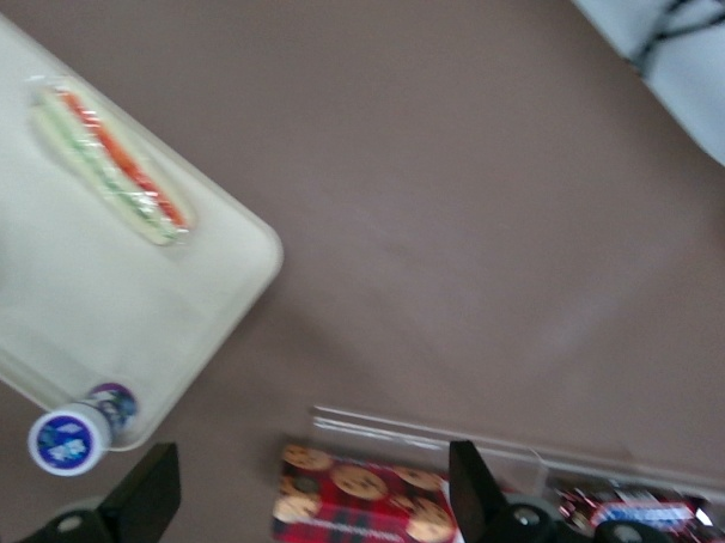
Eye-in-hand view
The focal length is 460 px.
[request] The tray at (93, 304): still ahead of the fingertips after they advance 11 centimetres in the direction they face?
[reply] Yes.
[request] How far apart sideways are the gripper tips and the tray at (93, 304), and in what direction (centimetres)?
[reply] Left 23 centimetres.
